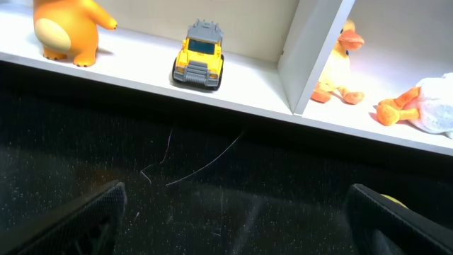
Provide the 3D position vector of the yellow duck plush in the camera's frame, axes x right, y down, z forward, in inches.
(6.8, -2.8, 13.8)
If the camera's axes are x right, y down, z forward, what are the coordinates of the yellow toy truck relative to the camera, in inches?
(-1.0, -3.1, 10.8)
